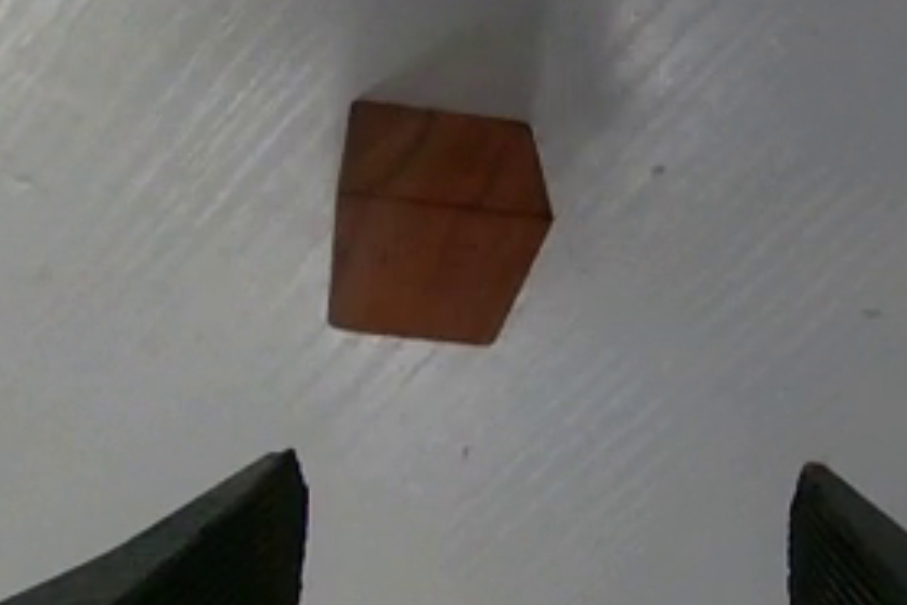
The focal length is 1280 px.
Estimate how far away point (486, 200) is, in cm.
18.0
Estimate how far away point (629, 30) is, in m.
0.205
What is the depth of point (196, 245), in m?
0.213
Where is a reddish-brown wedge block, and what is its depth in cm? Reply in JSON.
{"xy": [440, 200], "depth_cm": 17.7}
